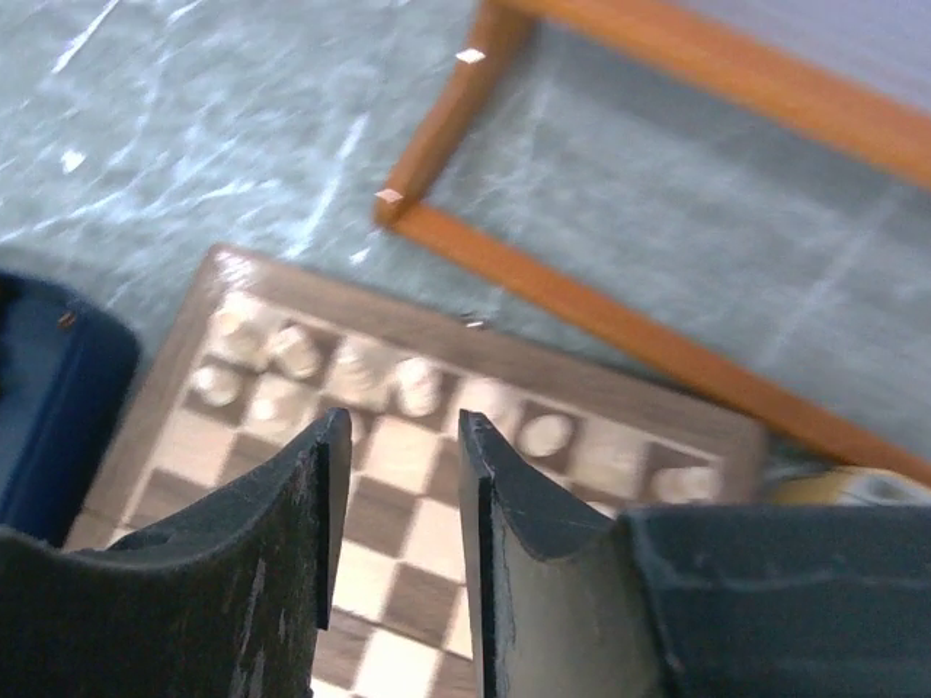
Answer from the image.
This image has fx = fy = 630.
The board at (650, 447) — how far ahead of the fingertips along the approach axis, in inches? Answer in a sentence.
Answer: The forward distance from the fingertips along the approach axis to the board at (650, 447) is 2.9 inches.
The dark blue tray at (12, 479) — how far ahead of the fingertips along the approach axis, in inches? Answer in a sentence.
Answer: The forward distance from the fingertips along the approach axis to the dark blue tray at (12, 479) is 1.8 inches.
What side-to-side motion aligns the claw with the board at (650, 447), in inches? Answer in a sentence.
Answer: To be in line with the board at (650, 447), the fingertips should slide 4.3 inches right.
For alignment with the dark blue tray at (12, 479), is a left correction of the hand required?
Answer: Yes.
